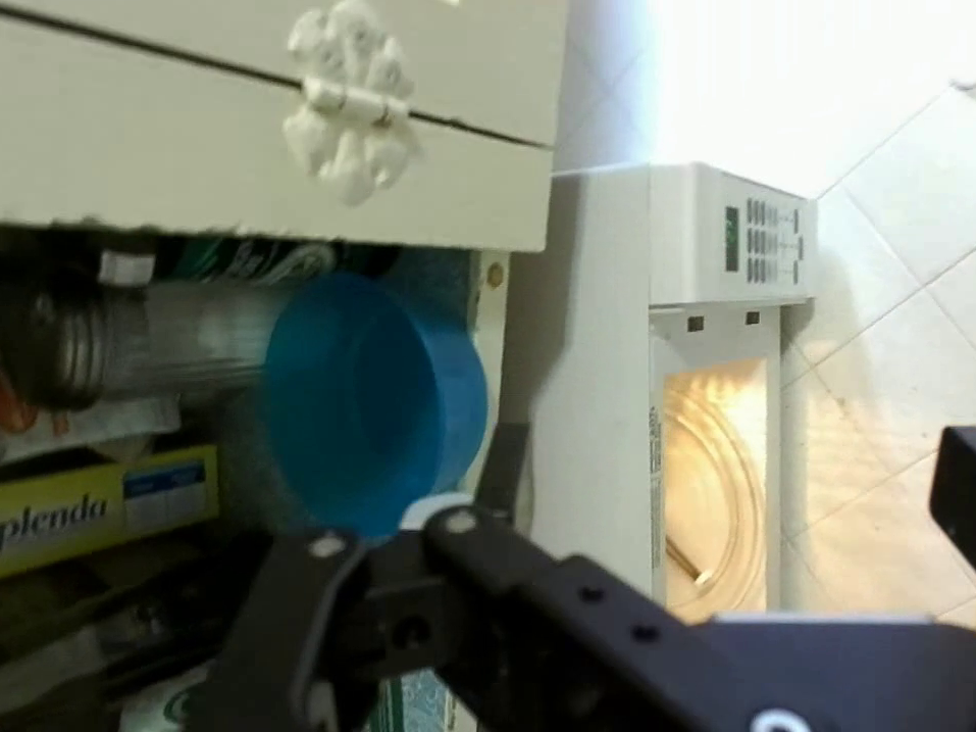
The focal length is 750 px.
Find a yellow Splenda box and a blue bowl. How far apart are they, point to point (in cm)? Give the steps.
Yellow Splenda box: at (12, 526), depth ≈ 39.0 cm
Blue bowl: at (374, 378), depth ≈ 38.3 cm
Gap in the image plane ≈ 20.5 cm
Depth gap = 39.0 − 38.3 = 0.7 cm
Distance = √(gap in the image plane² + depth gap²) = √(20.5² + 0.7²) = 20.5 cm
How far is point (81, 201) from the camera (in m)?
0.191
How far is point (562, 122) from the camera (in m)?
0.764
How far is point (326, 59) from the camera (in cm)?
23.8
